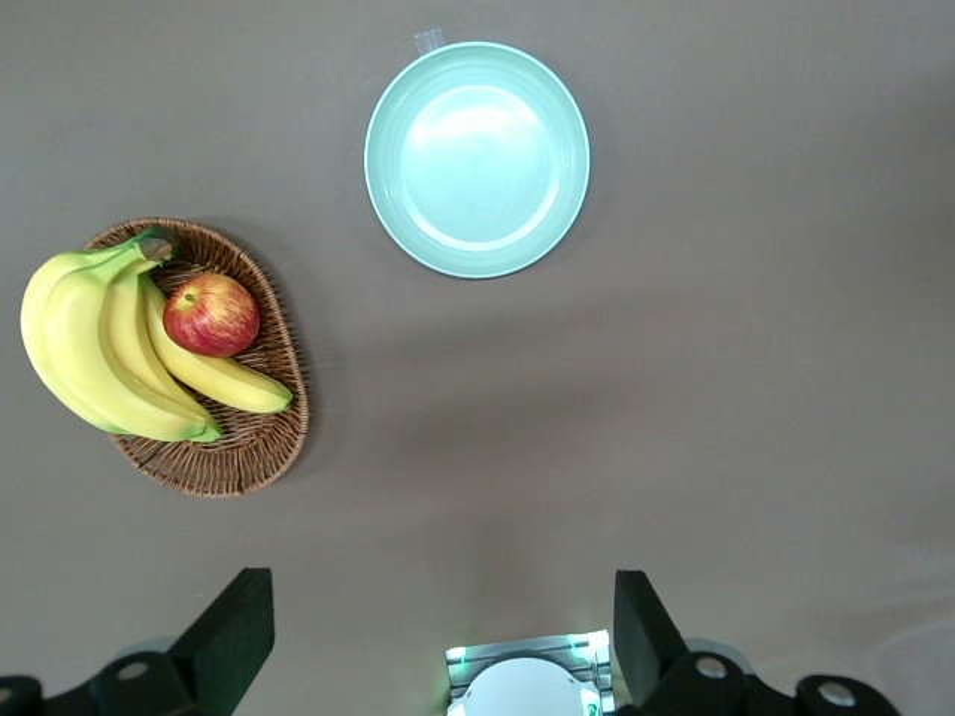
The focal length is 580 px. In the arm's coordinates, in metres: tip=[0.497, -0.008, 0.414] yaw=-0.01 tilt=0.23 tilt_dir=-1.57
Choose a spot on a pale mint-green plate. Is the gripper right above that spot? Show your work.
Pale mint-green plate: pixel (475, 142)
Where the gripper would land: (468, 293)
Error right in the picture ≈ 0.010 m
Error up in the picture ≈ 0.137 m
Picture right, in the arm's axes = (cos(yaw), sin(yaw)) = (cos(-0.01), sin(-0.01)) = (1.000, -0.010)
Picture up, in the arm's axes = (-sin(yaw), cos(yaw)) = (0.010, 1.000)
Move = error right × picture right + error up × picture up = 0.010 × (1.000, -0.010) + 0.137 × (0.010, 1.000) = (0.011, 0.137) m
New position = tip + move = (0.497, -0.008) + (0.011, 0.137) = (0.508, 0.129) m
Length of the move = √(0.011² + 0.137²) = 0.137 m
Lined up (within 0.02 m)? 0.137 ≥ 0.02, so no
